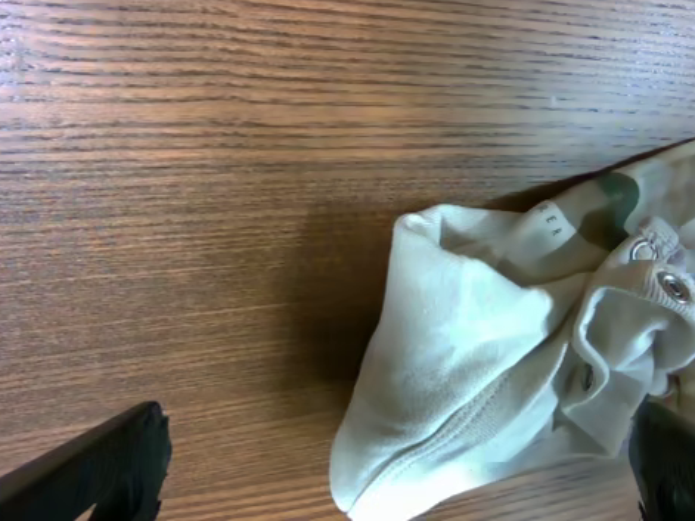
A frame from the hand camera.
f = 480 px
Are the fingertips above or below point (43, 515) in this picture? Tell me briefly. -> The fingertips appear above point (43, 515) in the picture.
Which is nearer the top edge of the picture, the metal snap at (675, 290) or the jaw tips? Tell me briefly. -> The metal snap at (675, 290) is nearer the top of the picture than the jaw tips.
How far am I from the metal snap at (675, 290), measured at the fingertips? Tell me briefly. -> Approximately 104 millimetres.
